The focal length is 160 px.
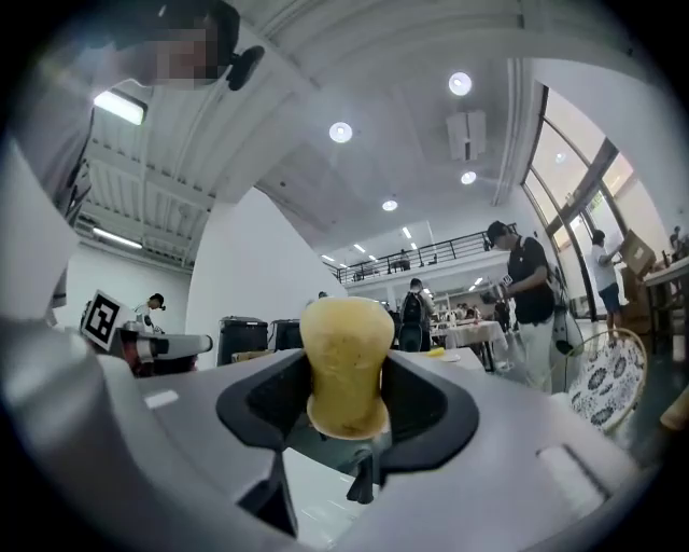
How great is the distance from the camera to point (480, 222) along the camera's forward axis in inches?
195.17

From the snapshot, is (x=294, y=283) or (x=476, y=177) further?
(x=476, y=177)

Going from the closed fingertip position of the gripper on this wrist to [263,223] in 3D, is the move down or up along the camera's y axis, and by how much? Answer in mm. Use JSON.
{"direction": "up", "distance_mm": 967}

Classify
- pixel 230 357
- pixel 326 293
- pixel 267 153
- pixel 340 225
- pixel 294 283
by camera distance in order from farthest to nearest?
pixel 340 225 → pixel 326 293 → pixel 294 283 → pixel 230 357 → pixel 267 153

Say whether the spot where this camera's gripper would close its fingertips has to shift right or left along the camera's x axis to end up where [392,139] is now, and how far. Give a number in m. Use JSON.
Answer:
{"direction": "right", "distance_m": 1.301}

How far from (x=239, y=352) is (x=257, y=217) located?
237.7 centimetres

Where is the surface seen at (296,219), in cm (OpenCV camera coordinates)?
(-234.0, -235.5, 705.6)

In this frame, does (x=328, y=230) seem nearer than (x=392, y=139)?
No

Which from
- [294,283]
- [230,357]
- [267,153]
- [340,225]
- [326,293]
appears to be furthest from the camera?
[340,225]

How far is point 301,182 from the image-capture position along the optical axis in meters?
5.42

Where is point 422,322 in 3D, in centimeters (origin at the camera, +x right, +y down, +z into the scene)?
(100.8, 70.2, 200.8)

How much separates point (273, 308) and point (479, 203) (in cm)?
769.5

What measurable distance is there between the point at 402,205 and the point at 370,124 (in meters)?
3.48

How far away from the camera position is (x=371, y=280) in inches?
268.66

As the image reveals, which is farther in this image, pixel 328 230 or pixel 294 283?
pixel 328 230

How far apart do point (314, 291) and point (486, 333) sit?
3.46m

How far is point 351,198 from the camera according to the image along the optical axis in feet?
20.41

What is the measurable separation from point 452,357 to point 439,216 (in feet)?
22.85

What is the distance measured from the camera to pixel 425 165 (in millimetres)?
4490

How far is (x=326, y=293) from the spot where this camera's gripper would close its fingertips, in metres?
4.27

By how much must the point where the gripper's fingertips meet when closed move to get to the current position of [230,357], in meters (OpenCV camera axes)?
(-1.277, 0.901, 1.322)

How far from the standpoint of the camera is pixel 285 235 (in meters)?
3.42

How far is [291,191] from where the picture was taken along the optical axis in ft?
18.87

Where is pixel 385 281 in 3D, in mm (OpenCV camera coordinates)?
(1571, 459, 6504)

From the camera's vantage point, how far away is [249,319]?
5.769 feet

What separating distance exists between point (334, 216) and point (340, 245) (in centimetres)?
178.4

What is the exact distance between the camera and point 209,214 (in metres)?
1.74
